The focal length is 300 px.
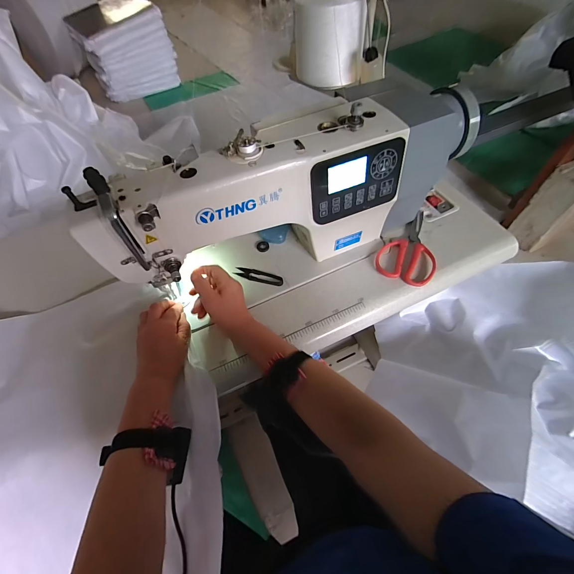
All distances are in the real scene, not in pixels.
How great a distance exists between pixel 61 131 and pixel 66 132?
0.063ft

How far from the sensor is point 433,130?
1.641ft

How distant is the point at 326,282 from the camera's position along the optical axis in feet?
1.814

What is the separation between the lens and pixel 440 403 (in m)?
0.623

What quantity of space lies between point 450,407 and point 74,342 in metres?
0.712

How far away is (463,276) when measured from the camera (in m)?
0.580

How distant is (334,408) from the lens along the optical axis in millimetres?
356

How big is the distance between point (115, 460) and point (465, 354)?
72.3 centimetres

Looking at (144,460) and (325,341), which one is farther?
(325,341)

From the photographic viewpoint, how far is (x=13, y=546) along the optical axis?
0.418m

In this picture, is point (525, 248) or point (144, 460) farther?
point (525, 248)

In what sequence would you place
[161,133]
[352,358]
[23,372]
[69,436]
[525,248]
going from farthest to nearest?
1. [161,133]
2. [525,248]
3. [352,358]
4. [23,372]
5. [69,436]

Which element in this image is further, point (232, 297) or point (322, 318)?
point (322, 318)

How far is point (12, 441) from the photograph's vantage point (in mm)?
429

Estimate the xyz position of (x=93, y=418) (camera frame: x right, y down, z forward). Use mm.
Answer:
(-281, 191, 433)

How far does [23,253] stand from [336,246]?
887 mm

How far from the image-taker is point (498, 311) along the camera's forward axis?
722 mm

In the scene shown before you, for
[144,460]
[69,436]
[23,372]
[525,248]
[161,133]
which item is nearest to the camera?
[144,460]

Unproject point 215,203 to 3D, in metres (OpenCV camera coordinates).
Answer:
(-0.093, -0.108, 0.387)

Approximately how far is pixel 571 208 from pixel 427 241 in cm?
130.1

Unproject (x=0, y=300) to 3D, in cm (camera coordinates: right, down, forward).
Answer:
(-75.4, 3.5, 78.5)

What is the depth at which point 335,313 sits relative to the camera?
521 millimetres

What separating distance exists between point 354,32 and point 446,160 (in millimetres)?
384
